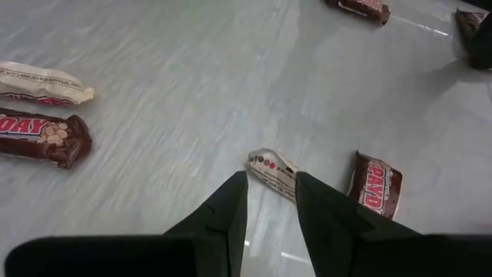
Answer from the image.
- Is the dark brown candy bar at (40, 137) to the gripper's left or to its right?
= left
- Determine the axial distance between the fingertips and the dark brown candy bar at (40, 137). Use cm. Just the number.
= 5.5
